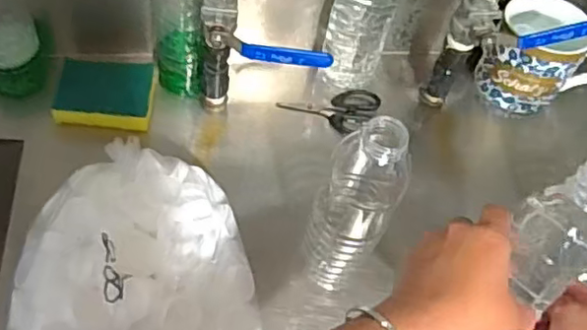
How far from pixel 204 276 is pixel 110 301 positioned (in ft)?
0.255

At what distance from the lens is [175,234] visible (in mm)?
483

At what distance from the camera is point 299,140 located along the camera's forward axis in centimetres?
64.8

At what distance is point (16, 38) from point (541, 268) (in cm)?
51.0

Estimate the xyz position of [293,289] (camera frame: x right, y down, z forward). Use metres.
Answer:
(-0.003, 0.110, 0.562)

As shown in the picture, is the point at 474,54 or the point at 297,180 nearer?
the point at 297,180

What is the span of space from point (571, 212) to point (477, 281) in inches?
3.62

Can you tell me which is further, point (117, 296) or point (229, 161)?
point (229, 161)

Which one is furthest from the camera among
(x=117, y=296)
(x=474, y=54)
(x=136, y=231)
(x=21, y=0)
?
(x=474, y=54)

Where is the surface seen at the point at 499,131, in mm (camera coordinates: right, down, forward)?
(228, -40, 722)

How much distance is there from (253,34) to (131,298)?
33.7 cm

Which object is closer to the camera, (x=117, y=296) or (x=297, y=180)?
(x=117, y=296)

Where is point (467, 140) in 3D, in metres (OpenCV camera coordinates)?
(0.188, -0.029, 0.704)

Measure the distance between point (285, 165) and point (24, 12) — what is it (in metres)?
0.311

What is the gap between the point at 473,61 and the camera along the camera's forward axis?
733mm

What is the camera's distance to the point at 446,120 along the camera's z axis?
734 mm

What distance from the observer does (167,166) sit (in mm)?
531

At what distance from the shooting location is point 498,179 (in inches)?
26.63

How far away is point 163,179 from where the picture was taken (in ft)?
1.652

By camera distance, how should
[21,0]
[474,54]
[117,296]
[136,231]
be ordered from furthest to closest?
[474,54], [21,0], [136,231], [117,296]

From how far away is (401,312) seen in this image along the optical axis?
1.254 feet

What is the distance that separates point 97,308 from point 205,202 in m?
0.125

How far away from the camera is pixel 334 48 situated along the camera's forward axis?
0.664 metres
